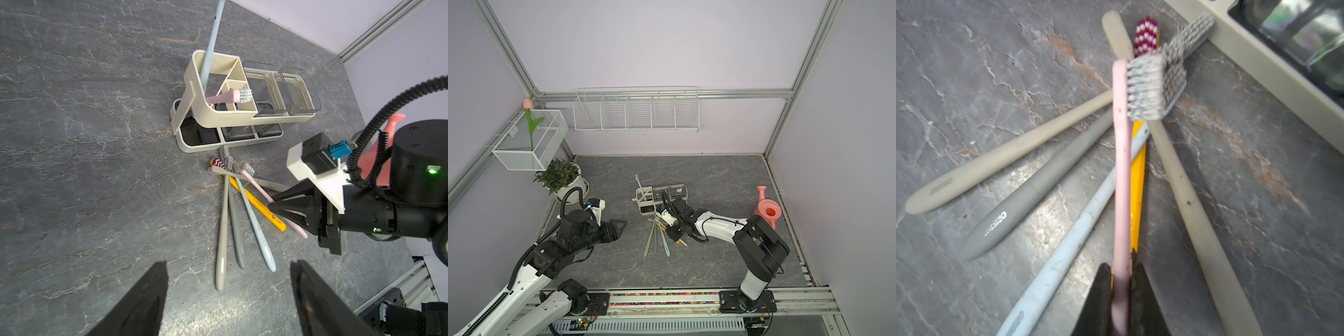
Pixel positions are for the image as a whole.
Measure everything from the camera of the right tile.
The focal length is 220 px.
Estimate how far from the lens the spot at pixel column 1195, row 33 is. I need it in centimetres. The camera is 10.4 centimetres from the spot at pixel column 1195, row 33.
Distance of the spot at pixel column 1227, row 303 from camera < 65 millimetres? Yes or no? No
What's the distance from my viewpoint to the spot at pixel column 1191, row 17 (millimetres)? Approximately 118 millimetres.
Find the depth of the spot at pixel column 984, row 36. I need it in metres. Maybe 0.140 metres.
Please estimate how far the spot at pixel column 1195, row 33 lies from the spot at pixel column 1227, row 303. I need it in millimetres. About 123 millimetres apart.
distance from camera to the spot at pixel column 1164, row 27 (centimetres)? I'd estimate 12.5 centimetres.
